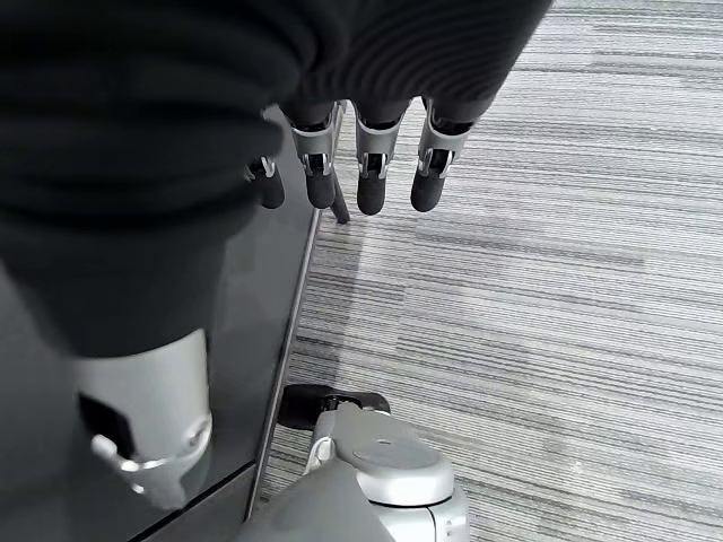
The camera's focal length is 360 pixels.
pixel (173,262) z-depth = 0.066 m
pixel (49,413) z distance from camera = 0.147 m
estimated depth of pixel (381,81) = 0.068 m
